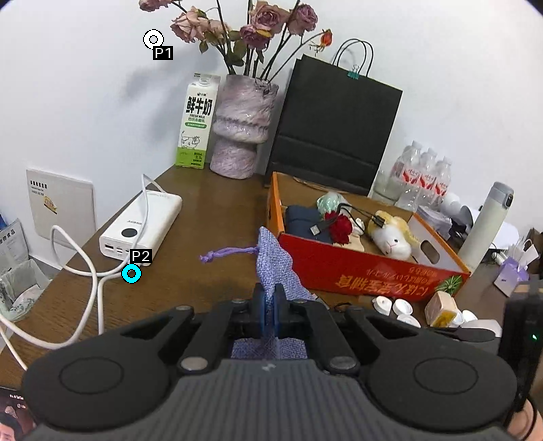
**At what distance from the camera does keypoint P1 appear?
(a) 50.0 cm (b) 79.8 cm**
(a) 50.0 cm

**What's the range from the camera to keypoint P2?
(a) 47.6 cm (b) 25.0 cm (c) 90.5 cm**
(b) 25.0 cm

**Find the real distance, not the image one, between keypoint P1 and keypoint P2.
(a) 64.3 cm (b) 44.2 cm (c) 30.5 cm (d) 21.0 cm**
(a) 64.3 cm

